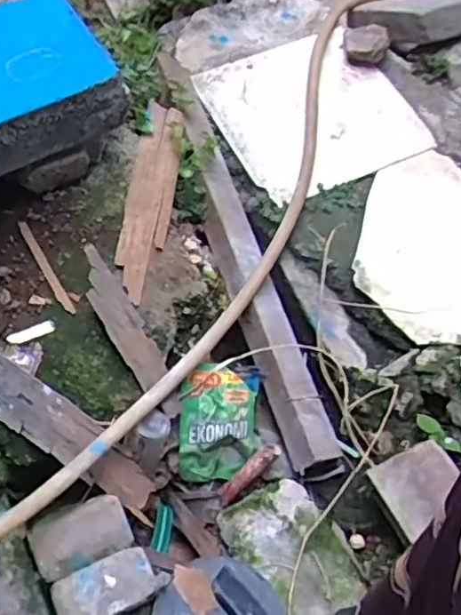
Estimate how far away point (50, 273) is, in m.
0.802
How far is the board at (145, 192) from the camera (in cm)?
86.6
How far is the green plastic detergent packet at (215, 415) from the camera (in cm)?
79.1
